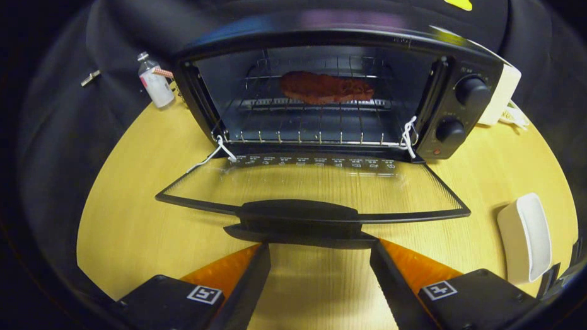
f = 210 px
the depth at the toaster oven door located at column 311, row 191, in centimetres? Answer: 25.1 cm
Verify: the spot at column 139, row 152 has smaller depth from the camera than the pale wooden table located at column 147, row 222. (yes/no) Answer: no
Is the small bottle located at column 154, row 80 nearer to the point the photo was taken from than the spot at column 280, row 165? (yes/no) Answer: no
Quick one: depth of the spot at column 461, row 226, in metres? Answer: 0.183 m
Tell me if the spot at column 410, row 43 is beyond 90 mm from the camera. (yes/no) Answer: yes
